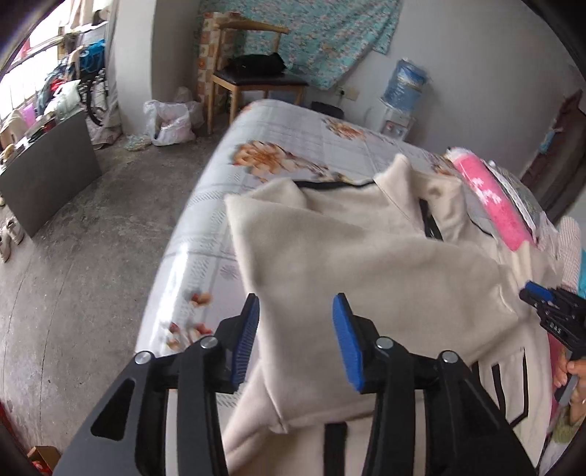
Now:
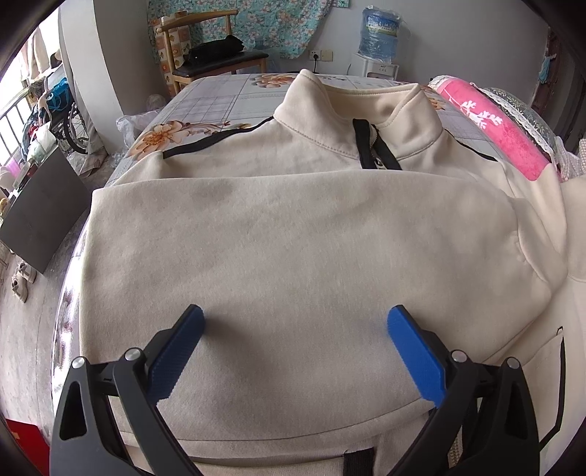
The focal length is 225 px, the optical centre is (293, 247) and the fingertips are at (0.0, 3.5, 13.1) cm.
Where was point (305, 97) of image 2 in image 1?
[403, 178]
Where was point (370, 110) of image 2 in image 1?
[423, 188]
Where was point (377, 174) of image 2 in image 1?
[437, 244]
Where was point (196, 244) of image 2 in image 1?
[350, 269]
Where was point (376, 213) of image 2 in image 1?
[436, 266]
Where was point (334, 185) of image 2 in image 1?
[419, 245]
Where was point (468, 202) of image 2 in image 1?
[477, 266]
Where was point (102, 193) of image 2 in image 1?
[254, 205]
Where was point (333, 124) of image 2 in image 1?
[413, 203]
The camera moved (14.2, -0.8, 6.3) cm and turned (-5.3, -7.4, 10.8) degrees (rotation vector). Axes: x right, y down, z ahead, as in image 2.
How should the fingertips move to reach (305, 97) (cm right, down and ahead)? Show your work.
Match in image 1: (403, 178)
Lens distortion: too large to triangulate
Estimated depth ≈ 16.6 cm
Right of the camera ≈ 1.1 cm
Down from the camera ≈ -13.1 cm
Offset = (right, down, depth) − fingertips = (1.1, -13.1, 16.6) − (0.0, 3.5, 13.1) = (1.1, -16.6, 3.5) cm
Would the fingertips close on that exact spot? no
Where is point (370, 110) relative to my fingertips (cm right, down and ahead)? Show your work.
Match in image 1: (423, 188)
Lens distortion: too large to triangulate
Estimated depth ≈ 21.8 cm
Right of the camera ≈ 9.0 cm
Down from the camera ≈ -16.1 cm
Offset = (right, down, depth) − fingertips = (9.0, -16.1, 21.8) − (0.0, 3.5, 13.1) = (9.0, -19.6, 8.7) cm
Would the fingertips close on that exact spot? no
